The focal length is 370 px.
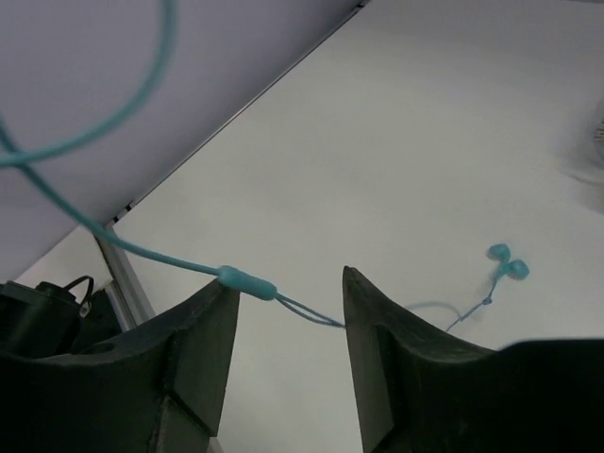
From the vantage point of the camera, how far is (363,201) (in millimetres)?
451

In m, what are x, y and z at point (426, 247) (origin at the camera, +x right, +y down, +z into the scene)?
(0.127, 0.019, 0.387)

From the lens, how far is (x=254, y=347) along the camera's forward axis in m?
0.401

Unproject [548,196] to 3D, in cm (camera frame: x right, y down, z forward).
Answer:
(24.2, -3.2, 36.4)

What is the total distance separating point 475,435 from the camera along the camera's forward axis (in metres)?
0.043

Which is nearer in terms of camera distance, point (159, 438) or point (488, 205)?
point (159, 438)

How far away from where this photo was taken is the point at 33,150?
1.877 ft

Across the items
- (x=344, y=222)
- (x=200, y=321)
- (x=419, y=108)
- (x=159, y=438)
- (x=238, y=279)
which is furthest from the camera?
(x=419, y=108)

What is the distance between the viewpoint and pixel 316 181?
50.1 cm

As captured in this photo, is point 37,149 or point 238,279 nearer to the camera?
point 238,279

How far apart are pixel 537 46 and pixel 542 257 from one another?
0.310 metres

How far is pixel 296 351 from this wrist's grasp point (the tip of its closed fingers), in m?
0.254

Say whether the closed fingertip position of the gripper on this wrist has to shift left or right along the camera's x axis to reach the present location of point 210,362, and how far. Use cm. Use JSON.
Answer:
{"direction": "left", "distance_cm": 2.0}

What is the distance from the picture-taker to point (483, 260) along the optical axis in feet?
1.167

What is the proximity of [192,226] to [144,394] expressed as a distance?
50.8cm

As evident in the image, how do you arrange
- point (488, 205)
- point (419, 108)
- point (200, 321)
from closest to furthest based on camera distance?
point (200, 321), point (488, 205), point (419, 108)

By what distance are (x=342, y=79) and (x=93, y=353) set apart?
23.77 inches

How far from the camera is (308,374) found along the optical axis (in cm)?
36.3

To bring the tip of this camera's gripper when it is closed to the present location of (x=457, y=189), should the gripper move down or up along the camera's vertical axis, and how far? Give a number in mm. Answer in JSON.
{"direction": "up", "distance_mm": 63}

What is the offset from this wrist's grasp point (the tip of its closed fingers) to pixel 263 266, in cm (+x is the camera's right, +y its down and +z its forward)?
(-4.4, 2.6, 30.7)

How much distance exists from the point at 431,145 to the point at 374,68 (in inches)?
8.07

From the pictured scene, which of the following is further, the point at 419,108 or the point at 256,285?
the point at 419,108

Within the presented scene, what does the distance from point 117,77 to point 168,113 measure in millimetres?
99

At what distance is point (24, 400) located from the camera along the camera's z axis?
0.041 m

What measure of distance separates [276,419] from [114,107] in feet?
1.769

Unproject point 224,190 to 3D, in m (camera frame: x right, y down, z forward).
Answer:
(-0.121, -0.059, 0.567)

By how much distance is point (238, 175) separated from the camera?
0.573 metres
